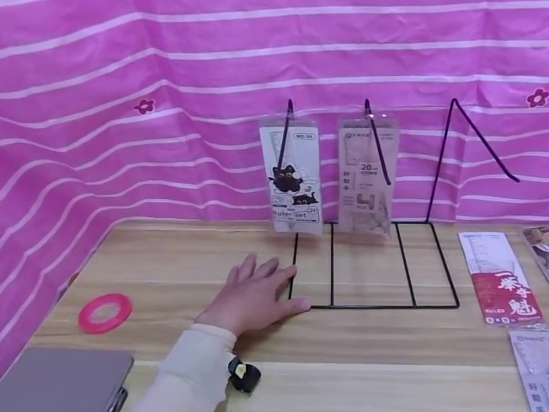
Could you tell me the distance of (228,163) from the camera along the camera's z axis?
671mm

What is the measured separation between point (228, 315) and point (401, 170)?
38.3 centimetres

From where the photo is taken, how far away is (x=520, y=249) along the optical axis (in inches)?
24.57

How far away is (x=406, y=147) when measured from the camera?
0.640 metres

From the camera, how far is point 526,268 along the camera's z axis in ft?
1.933

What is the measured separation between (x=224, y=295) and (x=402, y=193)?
0.365 meters

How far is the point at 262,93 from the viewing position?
0.565 metres

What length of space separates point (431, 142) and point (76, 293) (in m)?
0.611

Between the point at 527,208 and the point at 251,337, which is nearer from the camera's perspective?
the point at 251,337

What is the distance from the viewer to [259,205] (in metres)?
0.716

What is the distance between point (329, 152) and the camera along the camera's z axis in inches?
24.86

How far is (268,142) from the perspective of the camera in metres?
0.549

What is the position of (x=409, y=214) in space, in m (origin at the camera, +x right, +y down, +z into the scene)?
(0.253, 0.018, 0.712)

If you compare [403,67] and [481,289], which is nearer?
[403,67]

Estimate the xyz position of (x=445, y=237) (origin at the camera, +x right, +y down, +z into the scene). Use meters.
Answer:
(0.313, 0.063, 0.686)

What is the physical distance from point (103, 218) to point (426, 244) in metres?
0.585

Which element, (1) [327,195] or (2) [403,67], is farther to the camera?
(1) [327,195]

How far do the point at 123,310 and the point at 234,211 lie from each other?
251 mm

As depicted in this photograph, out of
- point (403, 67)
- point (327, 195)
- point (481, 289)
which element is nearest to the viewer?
point (403, 67)

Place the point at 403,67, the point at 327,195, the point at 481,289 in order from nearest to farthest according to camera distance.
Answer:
the point at 403,67
the point at 481,289
the point at 327,195

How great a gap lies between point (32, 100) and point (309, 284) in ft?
1.500

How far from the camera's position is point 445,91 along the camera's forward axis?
539 mm

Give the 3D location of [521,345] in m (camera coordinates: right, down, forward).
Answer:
(0.330, 0.208, 0.494)
